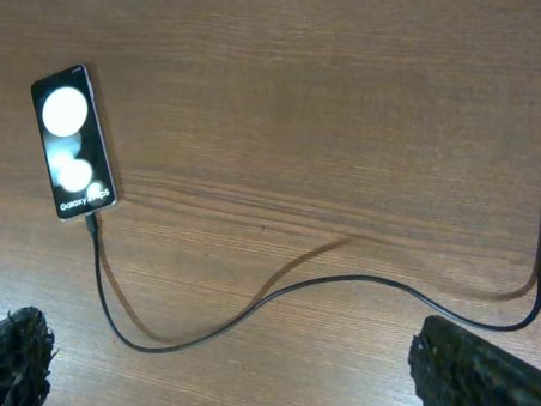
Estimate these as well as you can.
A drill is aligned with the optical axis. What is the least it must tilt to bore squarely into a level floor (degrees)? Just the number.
8
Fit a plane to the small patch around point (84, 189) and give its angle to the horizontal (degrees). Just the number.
1
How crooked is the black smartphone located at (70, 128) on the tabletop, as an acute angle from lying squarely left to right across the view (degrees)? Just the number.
73
